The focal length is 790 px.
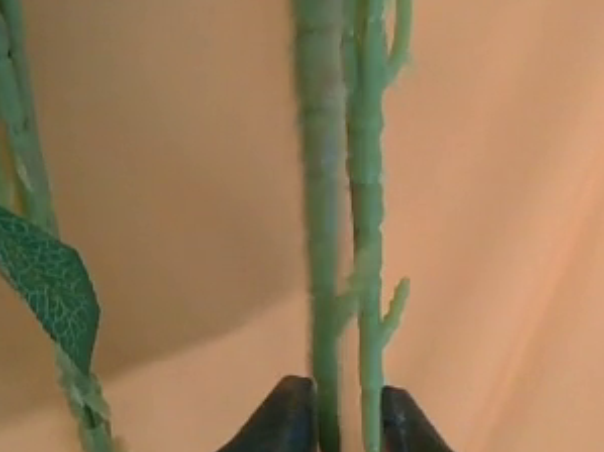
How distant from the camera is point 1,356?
0.465ft

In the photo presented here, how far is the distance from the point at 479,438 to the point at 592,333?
0.046m

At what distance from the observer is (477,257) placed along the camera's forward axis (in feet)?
0.625

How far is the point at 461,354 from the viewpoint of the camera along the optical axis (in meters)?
0.191

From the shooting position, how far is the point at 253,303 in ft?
0.537

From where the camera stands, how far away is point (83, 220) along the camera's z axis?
0.477 feet

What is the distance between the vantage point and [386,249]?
177mm

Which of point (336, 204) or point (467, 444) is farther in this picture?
point (467, 444)

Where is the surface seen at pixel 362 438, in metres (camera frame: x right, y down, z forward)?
(0.014, 0.049, 0.177)

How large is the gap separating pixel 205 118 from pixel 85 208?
0.094 feet

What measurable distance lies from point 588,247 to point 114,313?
12.7cm

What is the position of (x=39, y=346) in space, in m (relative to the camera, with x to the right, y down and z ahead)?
(-0.048, 0.022, 0.145)

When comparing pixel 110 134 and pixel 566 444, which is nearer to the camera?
pixel 110 134

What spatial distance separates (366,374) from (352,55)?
0.226 feet

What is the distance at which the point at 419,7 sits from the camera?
175 mm

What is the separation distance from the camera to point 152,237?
15.2cm

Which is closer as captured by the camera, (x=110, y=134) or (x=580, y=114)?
(x=110, y=134)

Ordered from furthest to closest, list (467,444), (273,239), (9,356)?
(467,444) → (273,239) → (9,356)

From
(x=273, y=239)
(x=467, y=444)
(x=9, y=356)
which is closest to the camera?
(x=9, y=356)

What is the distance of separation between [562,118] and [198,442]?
11.9 centimetres

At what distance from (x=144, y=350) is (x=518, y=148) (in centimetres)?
10.2

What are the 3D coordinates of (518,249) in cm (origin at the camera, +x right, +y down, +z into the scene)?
(5.4, 0.6, 19.6)

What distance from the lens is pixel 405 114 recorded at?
0.576 feet
